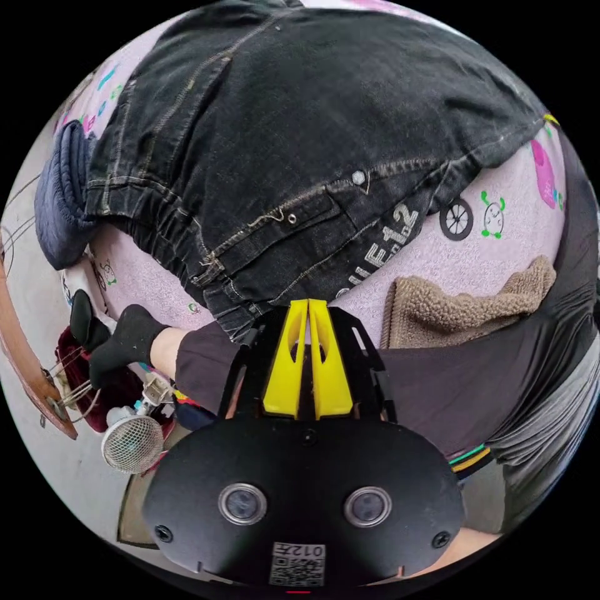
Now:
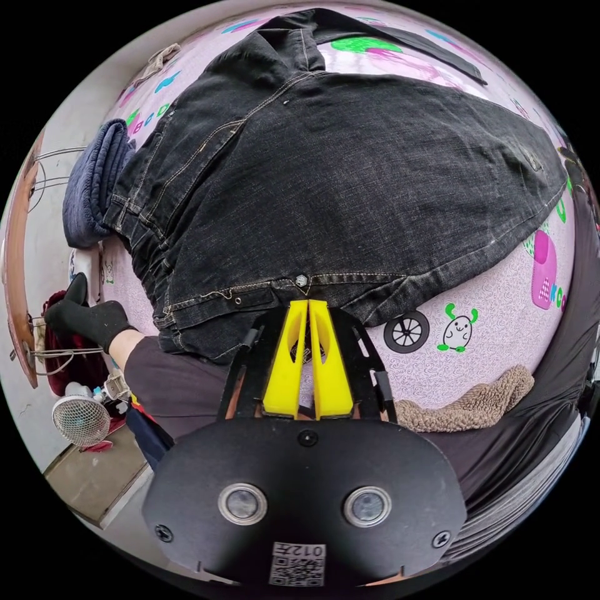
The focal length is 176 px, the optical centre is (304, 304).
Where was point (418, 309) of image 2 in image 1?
[461, 195]
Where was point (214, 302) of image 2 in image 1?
[264, 230]
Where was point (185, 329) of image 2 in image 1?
[239, 271]
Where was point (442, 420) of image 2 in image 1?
[503, 303]
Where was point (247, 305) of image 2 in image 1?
[303, 221]
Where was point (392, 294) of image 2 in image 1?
[443, 178]
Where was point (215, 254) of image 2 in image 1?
[250, 173]
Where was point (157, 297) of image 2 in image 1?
[182, 257]
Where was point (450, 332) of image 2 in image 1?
[488, 218]
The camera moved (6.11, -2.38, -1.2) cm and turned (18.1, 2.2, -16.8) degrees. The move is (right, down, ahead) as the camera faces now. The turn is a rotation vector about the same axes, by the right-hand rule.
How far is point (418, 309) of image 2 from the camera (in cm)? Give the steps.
Match in image 1: (461, 195)
Lens distortion: too large to triangulate
Depth by eye ≈ 14.7 cm
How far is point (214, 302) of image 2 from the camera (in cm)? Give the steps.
Match in image 1: (264, 230)
Lens distortion: too large to triangulate
Depth by eye ≈ 15.7 cm
